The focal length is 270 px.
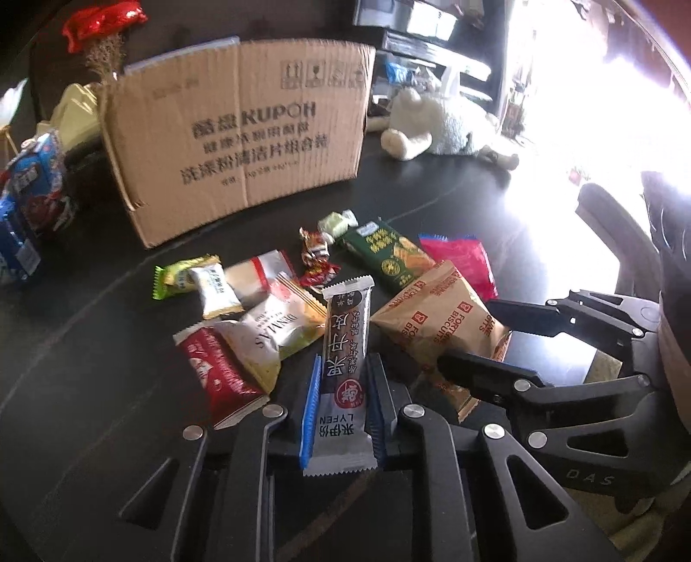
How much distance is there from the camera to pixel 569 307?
0.11 meters

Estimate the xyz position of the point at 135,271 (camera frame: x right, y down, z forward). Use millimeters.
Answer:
(-178, -19, 177)

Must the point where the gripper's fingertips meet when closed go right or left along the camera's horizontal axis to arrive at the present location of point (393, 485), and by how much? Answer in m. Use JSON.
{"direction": "right", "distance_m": 0.028}

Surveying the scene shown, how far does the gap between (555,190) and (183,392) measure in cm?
72.4

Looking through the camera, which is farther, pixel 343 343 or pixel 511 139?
pixel 511 139

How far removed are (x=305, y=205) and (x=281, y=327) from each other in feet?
0.48

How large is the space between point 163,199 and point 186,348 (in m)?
0.12

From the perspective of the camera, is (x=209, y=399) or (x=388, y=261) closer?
(x=209, y=399)

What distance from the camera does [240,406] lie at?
12.4 cm

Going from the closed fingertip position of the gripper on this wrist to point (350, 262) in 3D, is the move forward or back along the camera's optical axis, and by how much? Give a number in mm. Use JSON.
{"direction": "forward", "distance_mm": 76}

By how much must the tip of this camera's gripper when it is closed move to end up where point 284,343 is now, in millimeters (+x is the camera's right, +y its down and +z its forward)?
(-30, -8, 7)

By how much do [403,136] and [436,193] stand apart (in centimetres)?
9.8

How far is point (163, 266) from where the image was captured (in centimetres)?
18.3

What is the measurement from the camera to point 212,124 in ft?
0.47

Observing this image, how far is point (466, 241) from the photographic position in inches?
7.59

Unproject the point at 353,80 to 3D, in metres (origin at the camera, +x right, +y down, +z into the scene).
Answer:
(0.010, -0.183, 0.173)

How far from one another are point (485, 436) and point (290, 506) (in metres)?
0.10

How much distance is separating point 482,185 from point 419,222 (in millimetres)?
183

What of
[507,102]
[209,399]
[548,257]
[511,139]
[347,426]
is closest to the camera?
[347,426]

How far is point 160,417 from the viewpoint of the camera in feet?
0.39

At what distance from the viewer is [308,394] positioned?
8.8 centimetres

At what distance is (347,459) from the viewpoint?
0.287 ft

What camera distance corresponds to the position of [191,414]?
12.4 centimetres

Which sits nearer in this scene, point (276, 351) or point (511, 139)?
point (276, 351)

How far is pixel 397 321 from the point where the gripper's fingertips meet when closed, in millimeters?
36

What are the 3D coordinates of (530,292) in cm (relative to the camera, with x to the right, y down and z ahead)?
(18.6, -0.2, 21.5)

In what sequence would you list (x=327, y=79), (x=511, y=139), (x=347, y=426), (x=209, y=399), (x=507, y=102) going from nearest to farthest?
(x=347, y=426) < (x=209, y=399) < (x=327, y=79) < (x=507, y=102) < (x=511, y=139)
